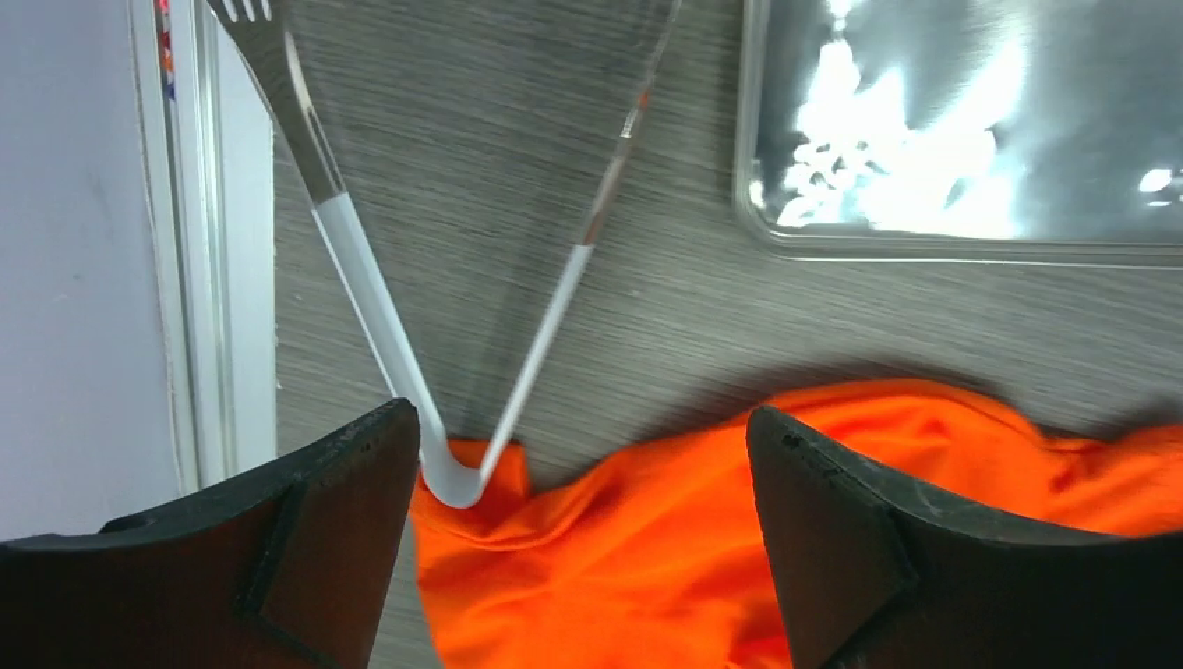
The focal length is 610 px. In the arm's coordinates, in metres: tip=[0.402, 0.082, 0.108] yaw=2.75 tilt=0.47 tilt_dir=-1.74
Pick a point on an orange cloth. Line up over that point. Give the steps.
Orange cloth: at (597, 574)
Going straight down, the gripper lands at: (610, 293)
Offset right in the image ≈ -0.004 m
Offset up in the image ≈ -0.140 m
Image right, in the arm's axes = (cos(yaw), sin(yaw)) = (cos(2.75), sin(2.75)) = (-0.924, 0.382)
Image up, in the arm's axes = (-sin(yaw), cos(yaw)) = (-0.382, -0.924)
Move = offset right × image right + offset up × image up = -0.004 × (-0.924, 0.382) + (-0.140) × (-0.382, -0.924) = (0.057, 0.128) m
Goal = tip + move = (0.402, 0.082) + (0.057, 0.128) = (0.459, 0.210) m
Length of the move = √(0.057² + 0.128²) = 0.140 m
Lined up before the move (within 0.02 m)? 0.140 ≥ 0.02, so no
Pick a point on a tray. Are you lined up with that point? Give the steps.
Tray: at (959, 128)
Going straight down, the gripper lands at: (610, 293)
Offset right in the image ≈ 0.109 m
Offset up in the image ≈ 0.062 m
Image right, in the arm's axes = (cos(yaw), sin(yaw)) = (cos(2.75), sin(2.75)) = (-0.924, 0.382)
Image up, in the arm's axes = (-sin(yaw), cos(yaw)) = (-0.382, -0.924)
Move = offset right × image right + offset up × image up = 0.109 × (-0.924, 0.382) + 0.062 × (-0.382, -0.924) = (-0.124, -0.016) m
Goal = tip + move = (0.402, 0.082) + (-0.124, -0.016) = (0.278, 0.066) m
Length of the move = √((-0.124)² + (-0.016)²) = 0.125 m
Lined up (within 0.02 m)? 0.125 ≥ 0.02, so no
